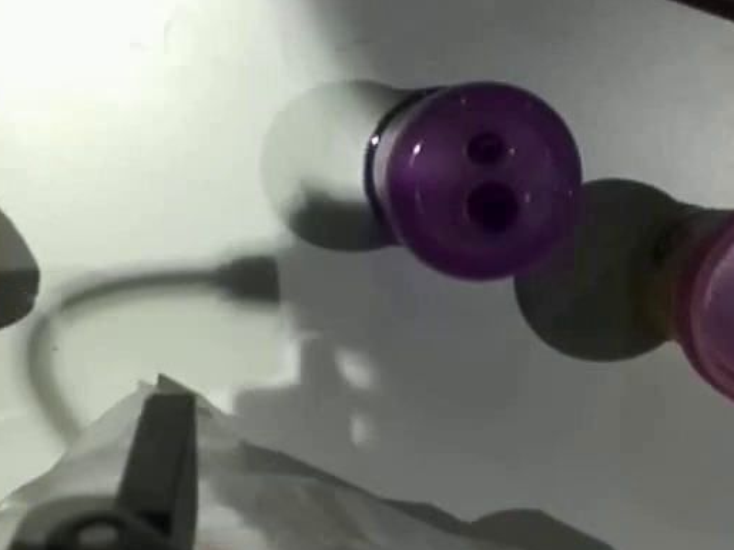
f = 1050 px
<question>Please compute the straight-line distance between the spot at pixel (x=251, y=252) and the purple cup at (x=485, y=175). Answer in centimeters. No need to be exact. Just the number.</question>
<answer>8</answer>
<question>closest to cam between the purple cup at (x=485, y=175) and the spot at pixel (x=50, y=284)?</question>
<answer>purple cup at (x=485, y=175)</answer>
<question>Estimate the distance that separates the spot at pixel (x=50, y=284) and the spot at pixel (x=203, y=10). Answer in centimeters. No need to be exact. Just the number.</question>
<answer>9</answer>
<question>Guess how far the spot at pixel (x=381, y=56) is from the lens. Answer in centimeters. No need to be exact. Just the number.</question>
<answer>29</answer>
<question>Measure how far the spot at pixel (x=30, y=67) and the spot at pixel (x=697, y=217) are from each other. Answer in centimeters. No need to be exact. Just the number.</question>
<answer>19</answer>
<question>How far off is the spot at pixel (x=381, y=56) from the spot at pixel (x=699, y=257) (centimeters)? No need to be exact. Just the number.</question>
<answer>10</answer>
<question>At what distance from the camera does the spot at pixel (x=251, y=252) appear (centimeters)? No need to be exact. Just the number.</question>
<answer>30</answer>
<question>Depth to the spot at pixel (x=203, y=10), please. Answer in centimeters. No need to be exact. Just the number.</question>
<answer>28</answer>
